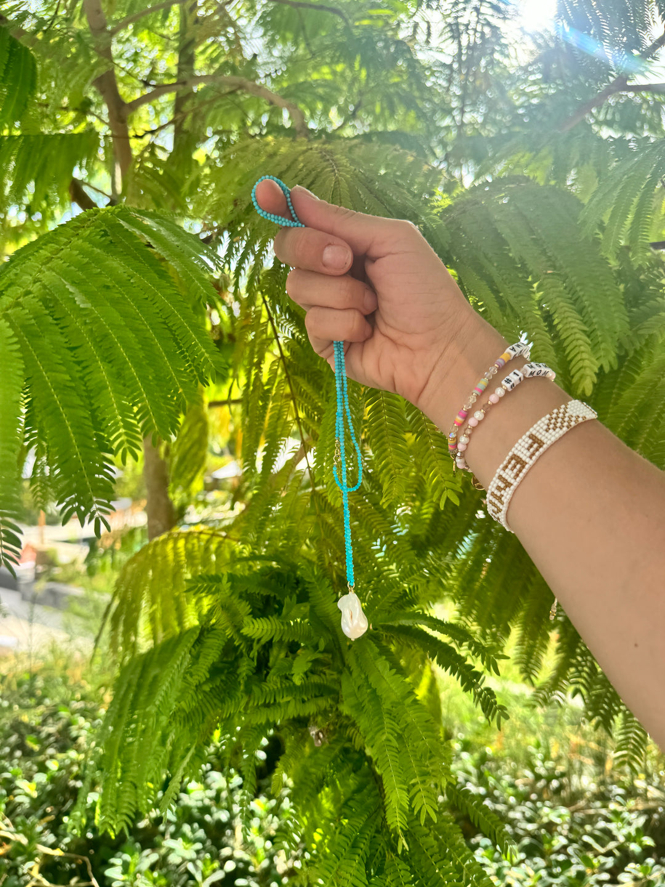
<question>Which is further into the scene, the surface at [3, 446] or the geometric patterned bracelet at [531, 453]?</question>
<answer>The geometric patterned bracelet at [531, 453], I'd say.</answer>
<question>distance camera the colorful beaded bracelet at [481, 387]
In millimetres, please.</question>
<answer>The colorful beaded bracelet at [481, 387] sits about 376 mm away.</answer>
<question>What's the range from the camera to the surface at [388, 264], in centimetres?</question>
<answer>Close to 40.2 cm.</answer>
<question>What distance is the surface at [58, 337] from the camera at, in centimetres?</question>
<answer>Approximately 31.9 cm.</answer>
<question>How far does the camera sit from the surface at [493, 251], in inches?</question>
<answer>The depth is 17.7 in.</answer>
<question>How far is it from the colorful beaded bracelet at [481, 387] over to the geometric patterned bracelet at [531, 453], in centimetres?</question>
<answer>I get 4.2 cm.</answer>
